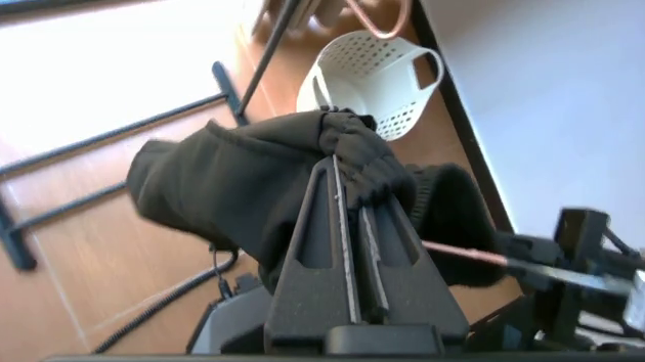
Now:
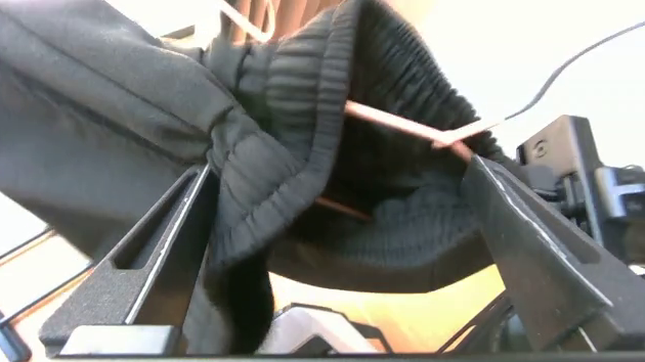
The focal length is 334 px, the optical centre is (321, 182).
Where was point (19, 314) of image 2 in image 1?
[30, 226]
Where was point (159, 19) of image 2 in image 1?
out of view
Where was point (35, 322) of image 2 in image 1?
[41, 236]
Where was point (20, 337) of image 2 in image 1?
[26, 247]
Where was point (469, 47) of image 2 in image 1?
[514, 58]
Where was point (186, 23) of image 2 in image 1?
out of view
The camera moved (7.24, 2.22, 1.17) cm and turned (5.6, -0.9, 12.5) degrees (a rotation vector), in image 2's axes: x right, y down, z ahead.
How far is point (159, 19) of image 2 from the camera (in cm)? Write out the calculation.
Same point in image 1: out of view, so can't triangulate
Depth ≈ 123.6 cm
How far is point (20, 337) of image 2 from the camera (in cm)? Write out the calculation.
Same point in image 1: (26, 247)
Lens distortion: small
With the camera's turn undone = (26, 247) rotated by (-5.6, 0.9, -12.5) degrees = (50, 344)
Shift in x = 50 - 20 = 30 px
Pixels from centre = 50 - 321 = -271 px
Depth = (focal length · move right - pixels from centre · move ahead) / shift = (334 · 7.24 - (-271) · 1.17) / 30 = (2418.16 - (-317.07)) / 30 = 2735.23 / 30 = 91.2 cm
